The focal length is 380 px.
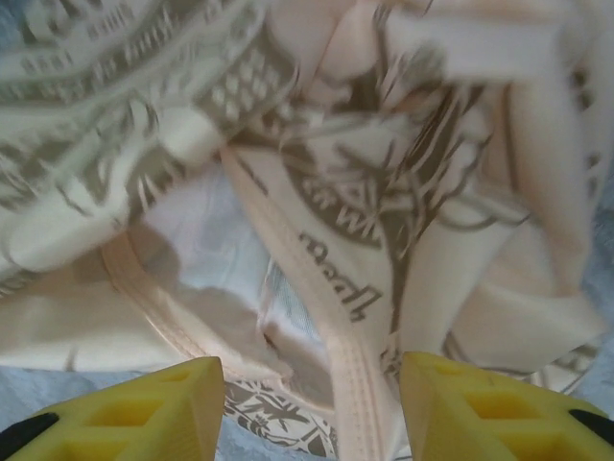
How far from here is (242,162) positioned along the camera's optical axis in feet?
0.399

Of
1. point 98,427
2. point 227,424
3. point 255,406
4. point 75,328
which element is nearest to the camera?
point 98,427

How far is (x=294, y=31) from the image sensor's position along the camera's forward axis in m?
0.110

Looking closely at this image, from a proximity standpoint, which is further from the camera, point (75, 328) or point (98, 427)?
point (75, 328)

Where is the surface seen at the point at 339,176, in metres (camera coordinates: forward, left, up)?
(0.115, -0.009, 0.017)

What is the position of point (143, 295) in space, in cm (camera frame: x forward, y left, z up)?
(13.9, 6.1, -2.4)

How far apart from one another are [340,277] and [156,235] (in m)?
0.076

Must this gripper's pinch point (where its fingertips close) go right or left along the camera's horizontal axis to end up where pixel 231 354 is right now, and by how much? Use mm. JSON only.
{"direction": "left", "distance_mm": 28}

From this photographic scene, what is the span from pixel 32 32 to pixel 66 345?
122 millimetres

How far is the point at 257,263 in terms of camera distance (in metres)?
0.136

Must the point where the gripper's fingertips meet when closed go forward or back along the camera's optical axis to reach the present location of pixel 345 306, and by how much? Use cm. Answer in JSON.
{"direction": "forward", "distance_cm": 2.9}

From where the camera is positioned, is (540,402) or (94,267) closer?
(540,402)

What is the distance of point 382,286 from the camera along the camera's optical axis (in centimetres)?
11.9

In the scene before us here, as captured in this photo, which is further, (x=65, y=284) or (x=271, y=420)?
(x=271, y=420)

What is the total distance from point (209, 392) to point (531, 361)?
9.2cm

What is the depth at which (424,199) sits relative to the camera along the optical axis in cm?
11.2

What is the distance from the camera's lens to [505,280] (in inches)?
4.37

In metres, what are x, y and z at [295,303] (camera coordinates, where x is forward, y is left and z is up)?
(0.132, 0.004, -0.025)

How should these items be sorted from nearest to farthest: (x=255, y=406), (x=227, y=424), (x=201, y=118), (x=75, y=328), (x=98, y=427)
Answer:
(x=98, y=427) < (x=201, y=118) < (x=75, y=328) < (x=255, y=406) < (x=227, y=424)

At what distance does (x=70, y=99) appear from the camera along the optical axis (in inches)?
5.13

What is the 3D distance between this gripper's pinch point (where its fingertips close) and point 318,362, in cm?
4.1

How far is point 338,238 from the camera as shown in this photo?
122 mm

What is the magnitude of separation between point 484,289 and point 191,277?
0.334 feet

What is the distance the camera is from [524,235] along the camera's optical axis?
0.364 ft

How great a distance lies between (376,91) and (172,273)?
0.098 m

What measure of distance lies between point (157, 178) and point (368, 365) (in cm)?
8.5

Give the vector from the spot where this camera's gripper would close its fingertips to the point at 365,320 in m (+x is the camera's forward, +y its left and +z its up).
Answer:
(0.027, -0.017, 0.007)
